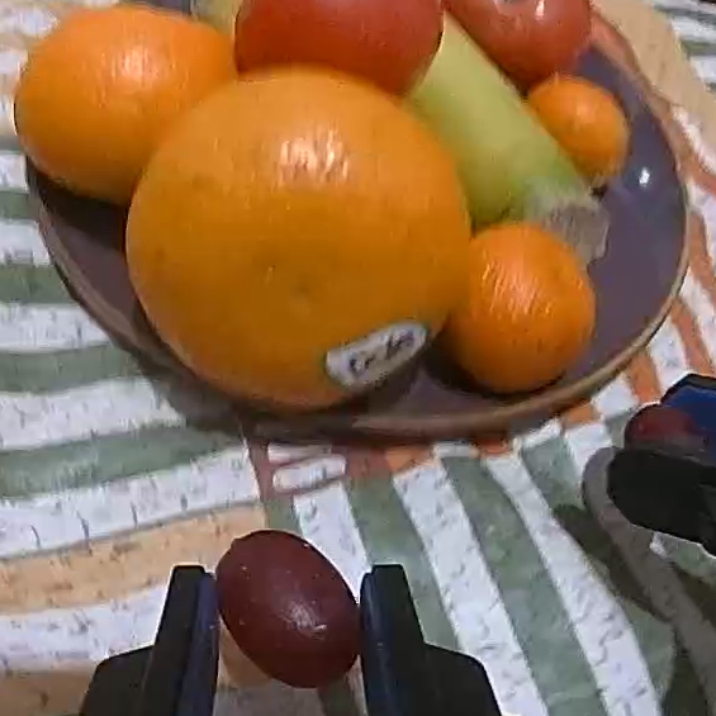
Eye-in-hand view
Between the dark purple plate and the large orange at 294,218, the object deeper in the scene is the dark purple plate.
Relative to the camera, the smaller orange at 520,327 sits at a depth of 6 inches.
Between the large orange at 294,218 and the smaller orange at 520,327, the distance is 2 inches.
